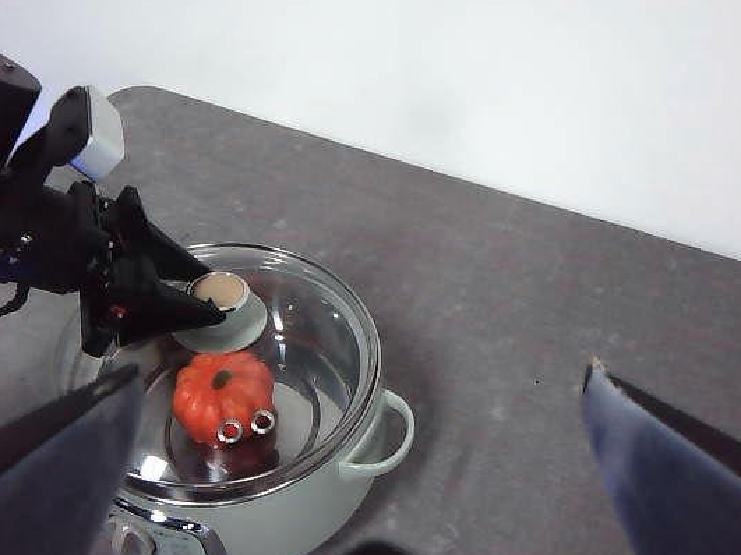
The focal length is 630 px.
Q: How far off is the orange pumpkin seen at <223, 393> from whoever took this picture?
A: 19.6 inches
Q: Is the tool tip left of the pot seen at <286, 527>? (yes/no)
A: no
Q: How far back from the lens is the lid seen at <320, 331>?
A: 22.6 inches
Q: Up or down, and how much, to bring the fingers in line with the orange pumpkin seen at <223, 393> in the wrist camera picture?
A: down: 8.1 inches
Q: Given the gripper's current pointing direction, how far ahead of the fingertips is the pot seen at <286, 527>?
A: 9.0 inches
Q: to reach the lid seen at <320, 331> do the jaws go right? (yes/no)
A: no
